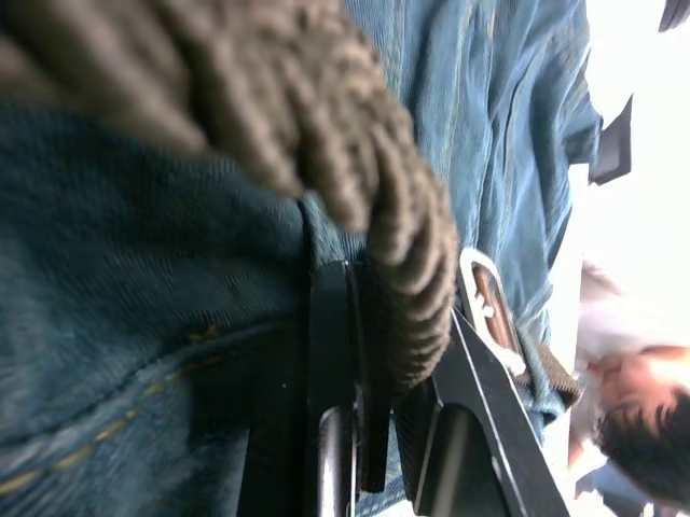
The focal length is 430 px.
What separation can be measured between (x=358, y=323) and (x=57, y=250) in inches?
1.81

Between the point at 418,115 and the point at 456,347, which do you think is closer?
the point at 456,347

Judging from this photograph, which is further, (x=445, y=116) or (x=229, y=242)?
(x=445, y=116)

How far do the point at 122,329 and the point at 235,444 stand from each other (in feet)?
0.100

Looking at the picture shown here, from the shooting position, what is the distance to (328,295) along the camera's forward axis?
77 mm

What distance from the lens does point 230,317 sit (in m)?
0.078

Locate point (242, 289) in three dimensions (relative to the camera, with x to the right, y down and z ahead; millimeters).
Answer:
(-19, 6, 80)

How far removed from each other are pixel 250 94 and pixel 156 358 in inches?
1.77

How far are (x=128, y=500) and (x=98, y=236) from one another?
42 millimetres

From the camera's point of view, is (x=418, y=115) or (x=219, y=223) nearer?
(x=219, y=223)

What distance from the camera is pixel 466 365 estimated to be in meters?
0.063

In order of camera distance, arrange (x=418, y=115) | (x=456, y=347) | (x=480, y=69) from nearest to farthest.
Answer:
(x=456, y=347) → (x=418, y=115) → (x=480, y=69)

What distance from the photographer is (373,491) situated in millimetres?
71

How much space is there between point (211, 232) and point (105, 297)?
0.77 inches

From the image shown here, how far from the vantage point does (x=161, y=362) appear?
69mm

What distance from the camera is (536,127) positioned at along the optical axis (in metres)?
0.217

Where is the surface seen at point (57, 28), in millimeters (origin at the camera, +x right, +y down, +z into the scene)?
(-29, -23, 43)

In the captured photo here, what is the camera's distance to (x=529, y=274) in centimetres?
21.0

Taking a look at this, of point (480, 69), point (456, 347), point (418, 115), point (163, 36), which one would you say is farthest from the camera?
point (480, 69)

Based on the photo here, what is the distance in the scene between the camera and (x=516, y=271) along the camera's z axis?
20.4 cm

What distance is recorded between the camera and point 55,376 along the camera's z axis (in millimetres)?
60

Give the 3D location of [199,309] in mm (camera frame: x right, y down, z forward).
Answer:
(-25, 9, 74)

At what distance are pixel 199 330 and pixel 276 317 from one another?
1.5 cm
